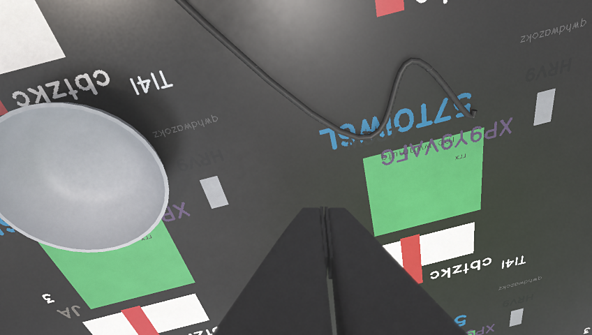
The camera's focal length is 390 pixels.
The bowl @ (x=78, y=178) — depth, in m?

0.329 m

How far does the camera sit from point (x=45, y=90), in m?

0.293 m

I'd like the distance from the camera to point (x=440, y=88). (Unit: m)

0.333 m

